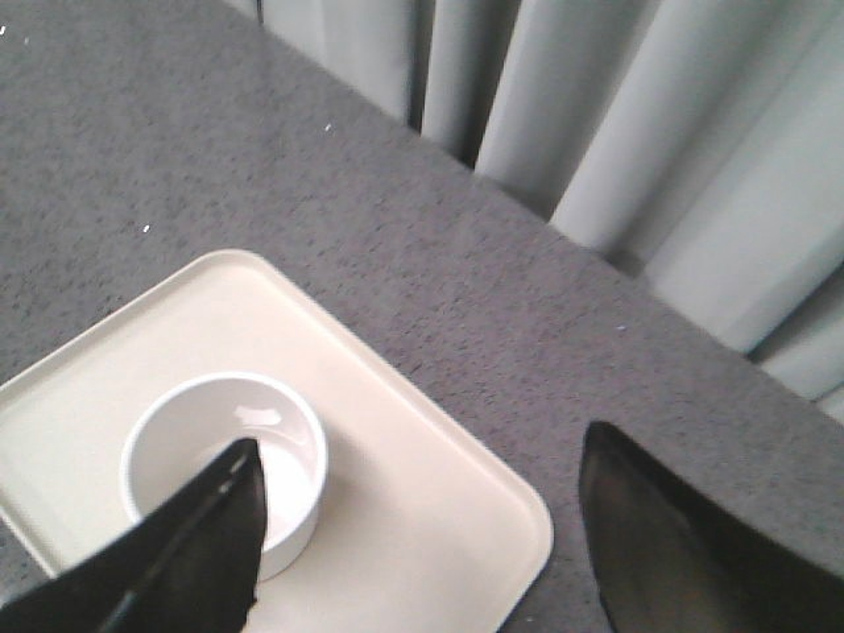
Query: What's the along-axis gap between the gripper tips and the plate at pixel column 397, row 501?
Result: 23.1 centimeters ahead.
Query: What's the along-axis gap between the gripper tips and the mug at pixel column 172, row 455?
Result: 21.6 centimeters ahead.
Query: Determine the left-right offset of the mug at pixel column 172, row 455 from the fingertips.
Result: Approximately 14.3 centimeters to the left.
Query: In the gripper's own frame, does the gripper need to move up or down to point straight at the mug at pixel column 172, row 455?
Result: To aim directly at the mug at pixel column 172, row 455, the end effector must shift, in its own frame, down.
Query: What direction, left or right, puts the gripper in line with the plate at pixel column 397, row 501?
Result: left
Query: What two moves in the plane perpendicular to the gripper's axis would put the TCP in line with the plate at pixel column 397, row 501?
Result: Go 1.7 centimeters to the left and 18.3 centimeters down.
